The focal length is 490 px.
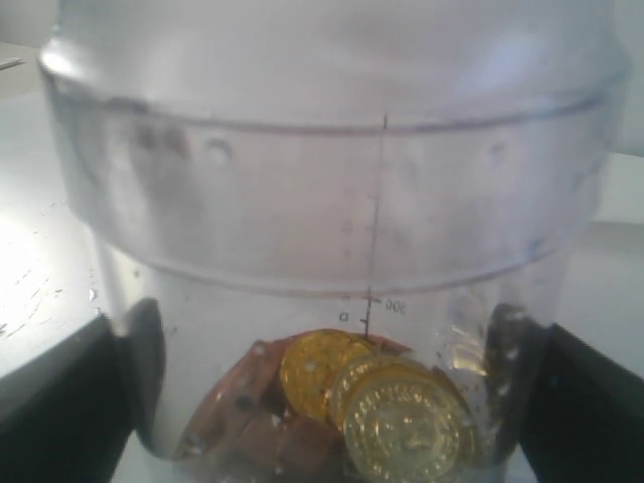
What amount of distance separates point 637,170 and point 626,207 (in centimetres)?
6.7

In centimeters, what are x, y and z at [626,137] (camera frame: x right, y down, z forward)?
(24.6, -6.7, 40.3)

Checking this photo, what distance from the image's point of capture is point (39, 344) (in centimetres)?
26.5

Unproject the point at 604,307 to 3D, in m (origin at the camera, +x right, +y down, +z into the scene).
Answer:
(0.137, 0.042, 0.243)

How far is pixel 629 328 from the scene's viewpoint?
0.228 m

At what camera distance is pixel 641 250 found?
279 mm

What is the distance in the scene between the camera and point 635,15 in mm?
368

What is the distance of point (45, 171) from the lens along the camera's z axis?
0.526m

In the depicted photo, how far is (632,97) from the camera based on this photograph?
38.8cm

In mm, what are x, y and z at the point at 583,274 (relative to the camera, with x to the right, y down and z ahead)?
(140, 29, 268)

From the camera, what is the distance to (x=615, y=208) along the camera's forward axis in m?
0.321

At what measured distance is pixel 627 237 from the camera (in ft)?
0.951

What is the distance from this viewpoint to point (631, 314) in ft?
0.775
